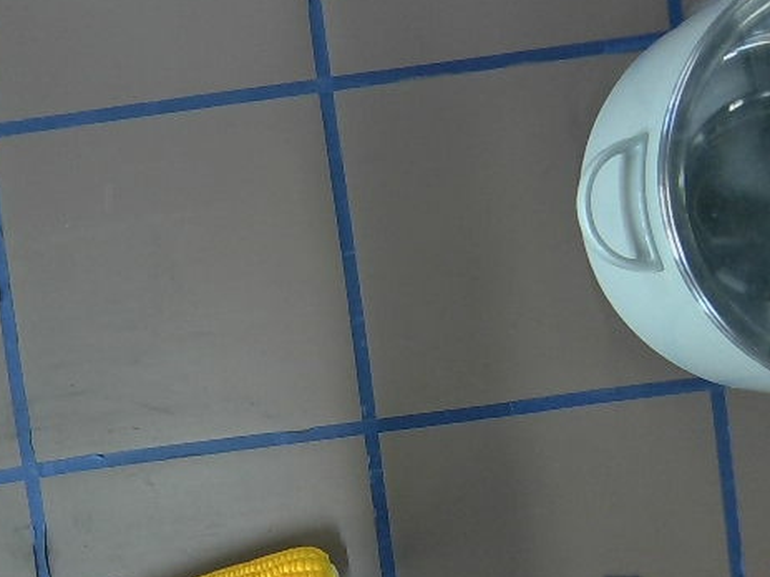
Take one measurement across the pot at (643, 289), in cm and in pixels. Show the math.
Real span ≈ 21.7 cm
Opposite edges: (701, 7), (701, 377)
Apparent span = 377 - 7 = 370 px
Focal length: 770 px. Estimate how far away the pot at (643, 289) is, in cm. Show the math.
Depth = focal length · real span / apparent span = 770 · 21.7 / 370 = 45.2 cm
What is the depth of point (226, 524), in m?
0.539
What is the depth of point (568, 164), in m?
0.529
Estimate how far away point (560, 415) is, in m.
0.532
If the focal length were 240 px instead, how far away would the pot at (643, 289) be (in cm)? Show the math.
Depth = focal length · real span / apparent span = 240 · 21.7 / 370 = 14.1 cm
